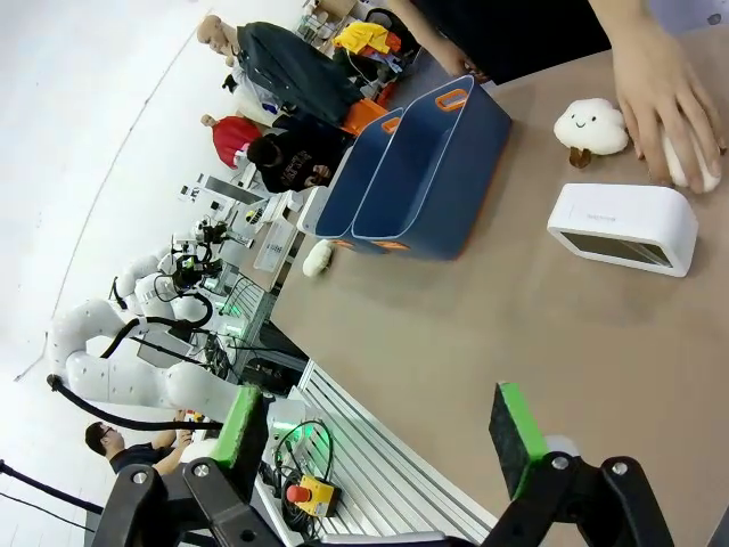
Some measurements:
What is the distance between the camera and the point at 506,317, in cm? 45.1
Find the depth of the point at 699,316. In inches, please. 10.0
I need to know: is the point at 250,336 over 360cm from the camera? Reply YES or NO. NO
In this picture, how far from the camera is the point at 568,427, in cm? 32.8
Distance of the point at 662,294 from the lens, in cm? 29.2
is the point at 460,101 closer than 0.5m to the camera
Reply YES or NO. NO
